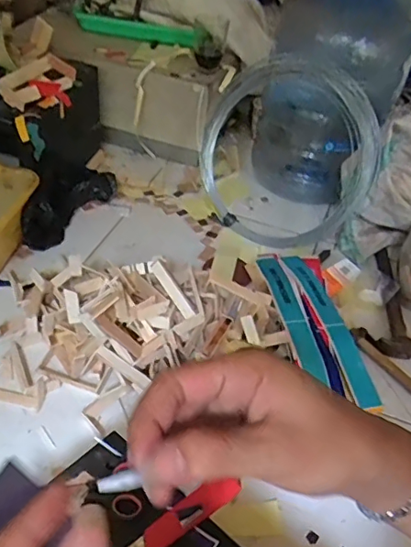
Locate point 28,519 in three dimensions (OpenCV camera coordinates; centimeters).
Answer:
(-6.1, 8.6, 16.7)

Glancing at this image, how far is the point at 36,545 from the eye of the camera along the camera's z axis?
162 millimetres

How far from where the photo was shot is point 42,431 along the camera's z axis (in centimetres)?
69.5

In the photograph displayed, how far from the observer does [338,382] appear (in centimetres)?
80.6

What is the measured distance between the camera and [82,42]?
3.881ft

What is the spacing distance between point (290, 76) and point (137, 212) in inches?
15.06

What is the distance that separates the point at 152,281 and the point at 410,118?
58.3 centimetres

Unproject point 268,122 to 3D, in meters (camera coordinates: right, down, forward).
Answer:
(0.129, -0.309, 1.143)

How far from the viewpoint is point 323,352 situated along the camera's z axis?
2.729 feet

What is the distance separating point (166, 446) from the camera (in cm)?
20.9

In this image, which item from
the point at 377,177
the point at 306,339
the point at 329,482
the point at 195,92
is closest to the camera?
the point at 329,482

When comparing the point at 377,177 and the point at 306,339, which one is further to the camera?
the point at 377,177

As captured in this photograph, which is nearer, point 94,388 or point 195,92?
point 94,388

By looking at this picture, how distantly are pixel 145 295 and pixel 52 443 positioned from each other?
25.1 cm

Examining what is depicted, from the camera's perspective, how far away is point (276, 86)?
1053mm

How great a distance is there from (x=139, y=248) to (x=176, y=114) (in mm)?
321

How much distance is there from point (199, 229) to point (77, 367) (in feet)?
1.395

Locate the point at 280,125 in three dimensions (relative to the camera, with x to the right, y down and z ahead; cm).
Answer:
(15.0, -29.4, 111.5)

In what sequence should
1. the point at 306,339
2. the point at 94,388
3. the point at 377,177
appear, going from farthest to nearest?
1. the point at 377,177
2. the point at 306,339
3. the point at 94,388

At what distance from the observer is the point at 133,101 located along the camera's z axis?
3.755ft

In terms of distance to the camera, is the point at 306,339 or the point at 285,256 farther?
the point at 285,256

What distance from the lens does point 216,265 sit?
101.1 cm

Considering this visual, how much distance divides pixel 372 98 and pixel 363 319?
1.293ft
